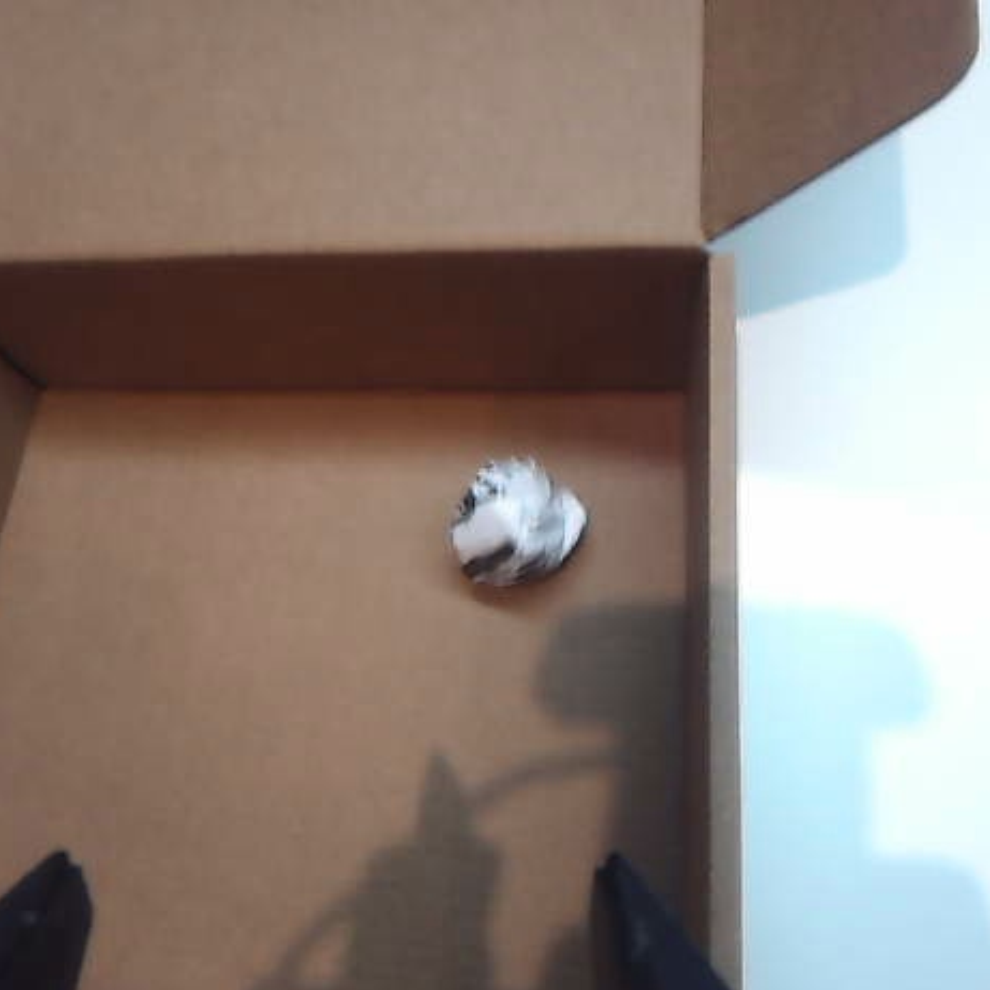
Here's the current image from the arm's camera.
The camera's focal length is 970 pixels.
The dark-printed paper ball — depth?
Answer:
23.2 centimeters
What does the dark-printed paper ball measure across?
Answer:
3.1 centimeters
